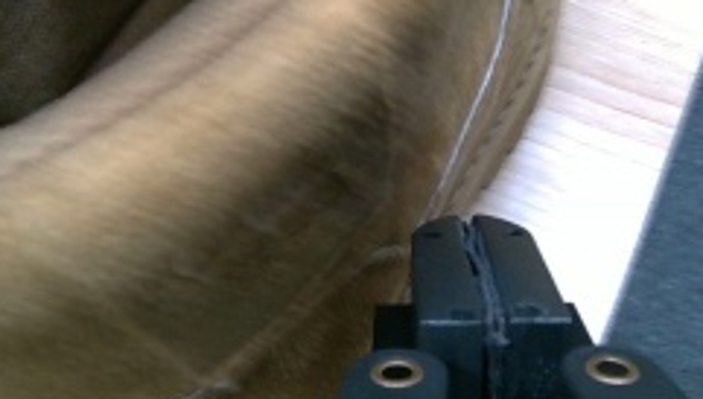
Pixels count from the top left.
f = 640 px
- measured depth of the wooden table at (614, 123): 21.8cm
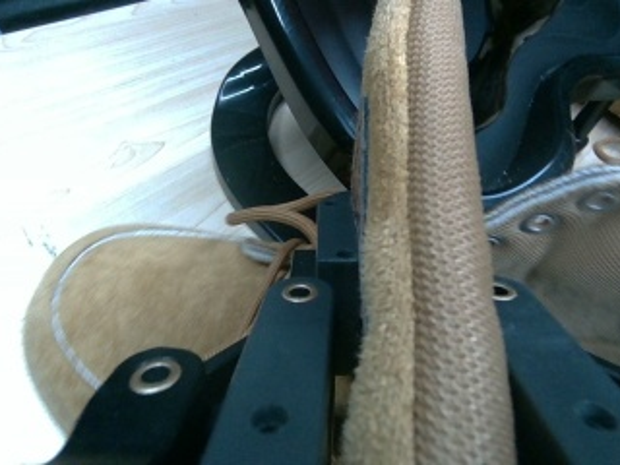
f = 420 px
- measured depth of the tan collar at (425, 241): 6.9cm
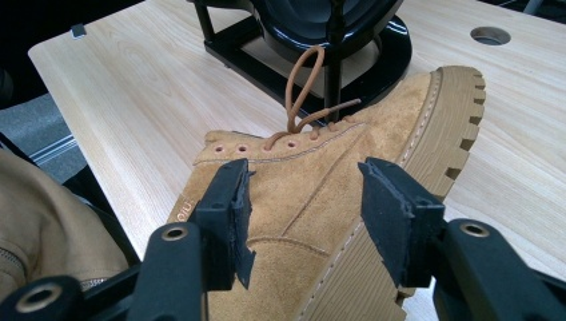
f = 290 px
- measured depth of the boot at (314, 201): 16.6cm
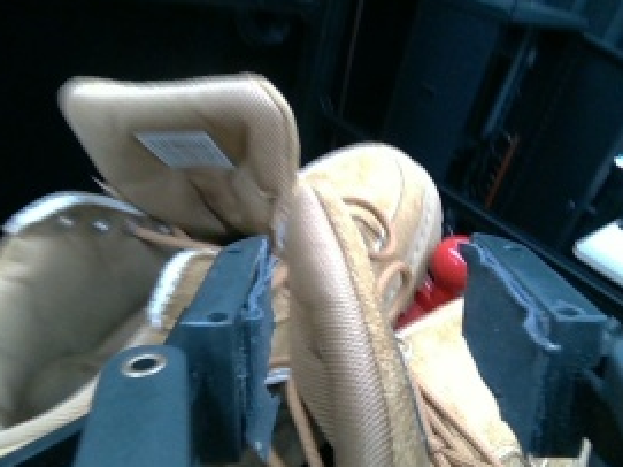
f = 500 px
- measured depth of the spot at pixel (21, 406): 19.1cm
